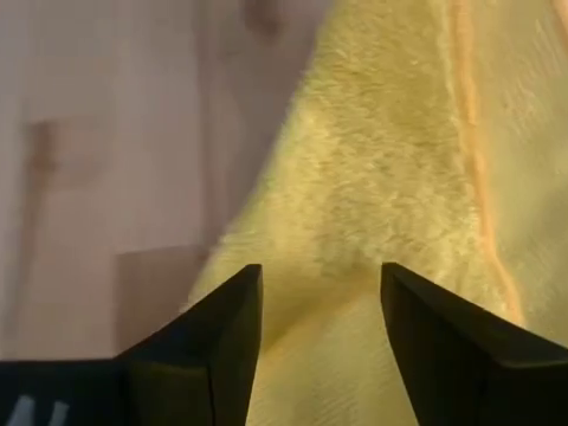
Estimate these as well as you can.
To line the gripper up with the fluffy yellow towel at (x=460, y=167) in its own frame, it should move 2.0 in to the right and 0.9 in up.
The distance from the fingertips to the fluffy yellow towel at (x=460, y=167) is 2.7 in.
